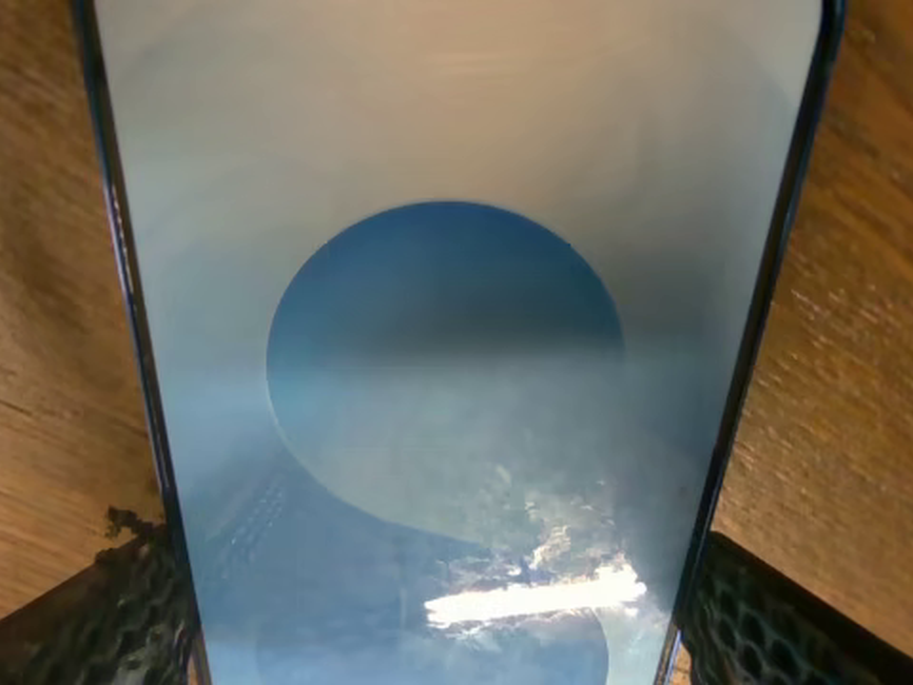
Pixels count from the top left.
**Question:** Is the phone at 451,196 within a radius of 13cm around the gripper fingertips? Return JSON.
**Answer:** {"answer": true}

